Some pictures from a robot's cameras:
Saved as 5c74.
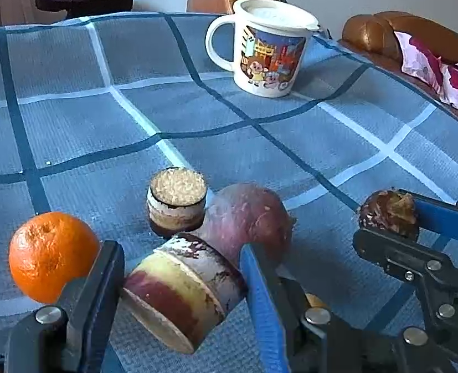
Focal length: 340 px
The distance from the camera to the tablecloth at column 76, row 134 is 10in.
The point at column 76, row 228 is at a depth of 6in.
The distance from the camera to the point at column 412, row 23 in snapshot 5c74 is 87in.
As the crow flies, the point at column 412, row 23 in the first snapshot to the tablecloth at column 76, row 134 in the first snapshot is 110in.
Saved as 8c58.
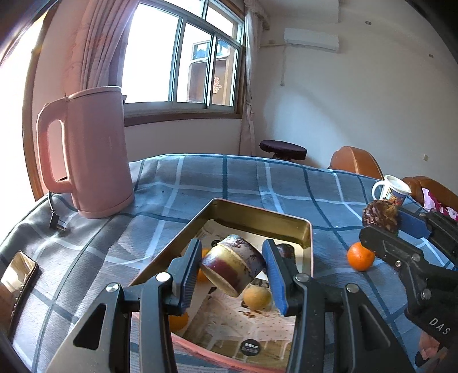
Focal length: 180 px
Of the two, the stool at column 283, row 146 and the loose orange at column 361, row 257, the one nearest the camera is the loose orange.
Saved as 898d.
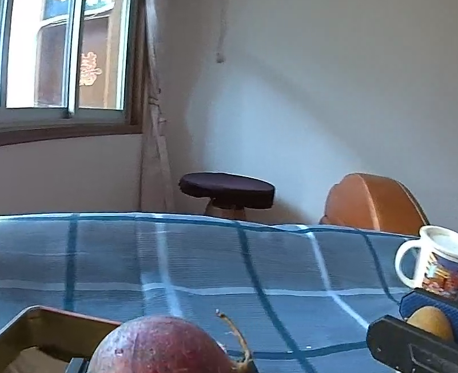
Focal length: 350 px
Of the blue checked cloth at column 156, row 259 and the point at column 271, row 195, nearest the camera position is the blue checked cloth at column 156, row 259.
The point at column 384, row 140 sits 95in from the camera.
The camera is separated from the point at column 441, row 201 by 93in.
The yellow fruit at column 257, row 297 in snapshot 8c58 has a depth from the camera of 6in.
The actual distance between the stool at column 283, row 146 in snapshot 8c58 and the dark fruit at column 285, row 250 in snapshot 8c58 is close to 82in.
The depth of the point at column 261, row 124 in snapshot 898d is 102in.
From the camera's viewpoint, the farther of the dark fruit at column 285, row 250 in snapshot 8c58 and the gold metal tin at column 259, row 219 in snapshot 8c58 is the gold metal tin.
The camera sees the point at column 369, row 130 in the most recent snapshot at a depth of 96in.
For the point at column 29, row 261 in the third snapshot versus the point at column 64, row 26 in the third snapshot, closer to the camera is the point at column 29, row 261 in the third snapshot.
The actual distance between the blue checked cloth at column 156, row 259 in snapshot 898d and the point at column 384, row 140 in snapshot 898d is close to 95in.
